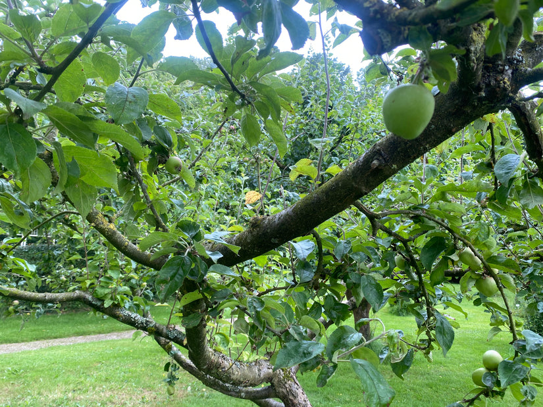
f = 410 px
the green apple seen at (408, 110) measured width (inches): 2.3
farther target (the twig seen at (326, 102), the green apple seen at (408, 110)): twig
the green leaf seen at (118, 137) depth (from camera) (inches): 23.0
